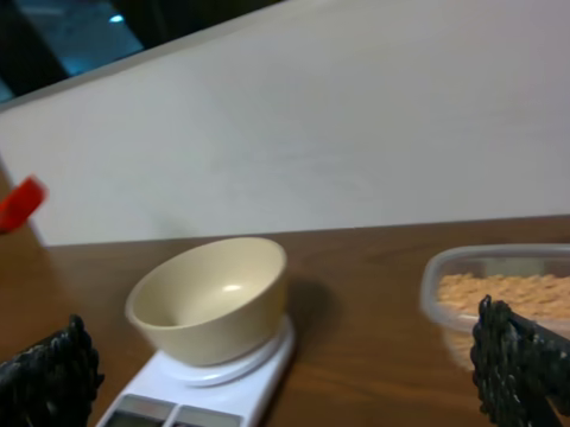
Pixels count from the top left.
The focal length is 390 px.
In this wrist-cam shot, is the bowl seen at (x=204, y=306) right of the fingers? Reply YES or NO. NO
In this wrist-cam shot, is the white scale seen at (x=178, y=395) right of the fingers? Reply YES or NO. NO
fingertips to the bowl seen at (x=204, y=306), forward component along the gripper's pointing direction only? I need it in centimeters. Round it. 30 centimeters
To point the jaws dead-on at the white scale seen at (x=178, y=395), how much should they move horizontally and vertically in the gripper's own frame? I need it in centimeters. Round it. 9 centimeters to the left / 24 centimeters down
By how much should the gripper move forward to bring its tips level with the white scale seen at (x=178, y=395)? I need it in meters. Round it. 0.19 meters
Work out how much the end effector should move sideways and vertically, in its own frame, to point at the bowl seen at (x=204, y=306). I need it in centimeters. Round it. 8 centimeters to the left / 22 centimeters down
